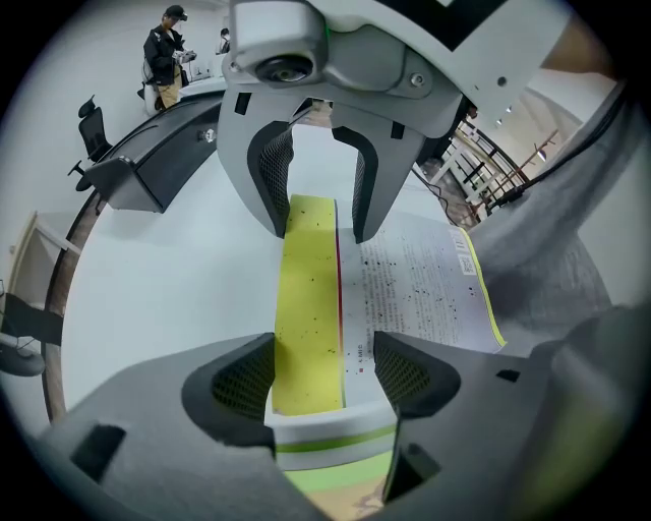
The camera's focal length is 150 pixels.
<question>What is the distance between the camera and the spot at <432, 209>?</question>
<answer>0.234 metres.</answer>
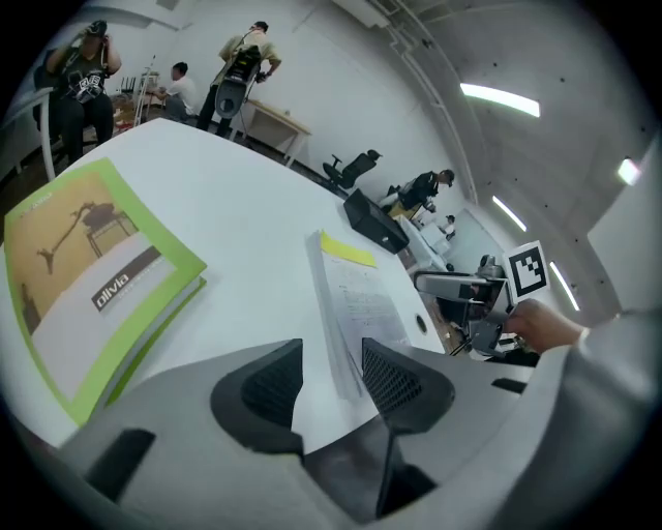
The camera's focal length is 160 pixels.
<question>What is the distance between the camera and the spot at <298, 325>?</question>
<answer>0.176 metres.</answer>
